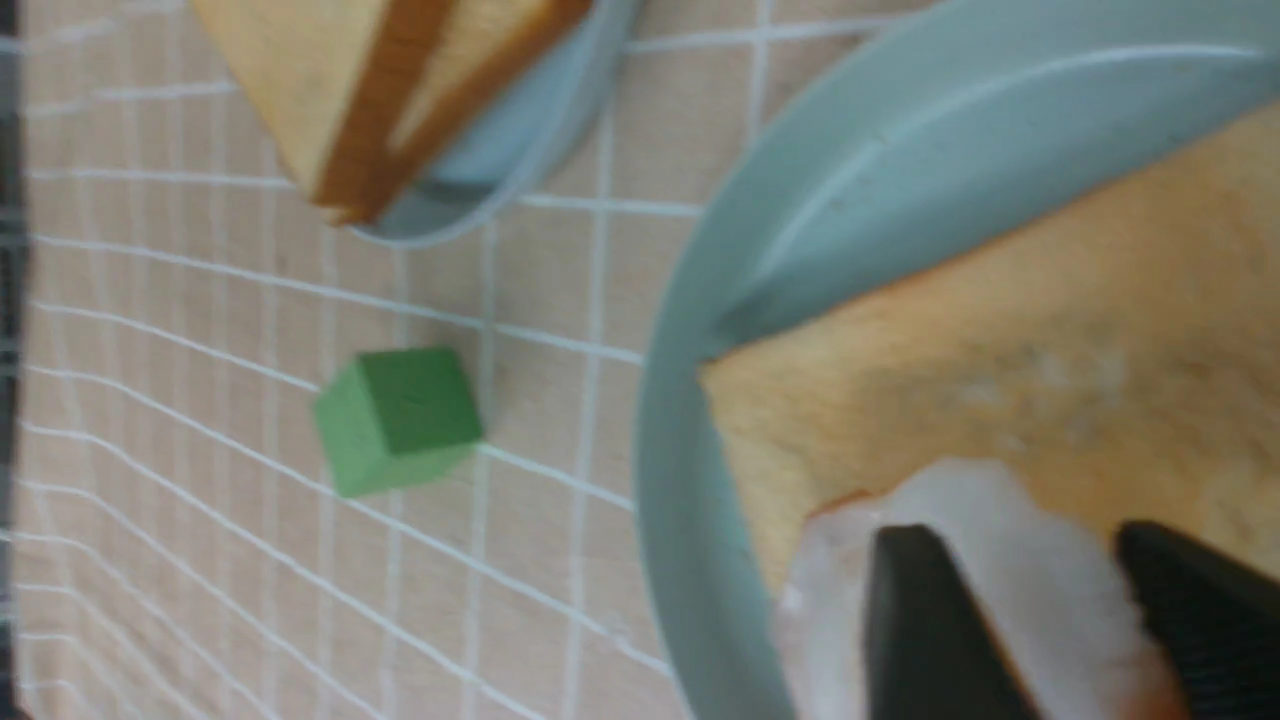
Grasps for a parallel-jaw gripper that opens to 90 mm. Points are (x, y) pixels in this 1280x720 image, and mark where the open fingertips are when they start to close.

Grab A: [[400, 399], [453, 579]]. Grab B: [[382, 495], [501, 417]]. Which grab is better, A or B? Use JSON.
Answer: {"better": "B", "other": "finger_hits_object"}

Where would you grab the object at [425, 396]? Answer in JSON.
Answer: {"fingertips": [[375, 314], [438, 551]]}

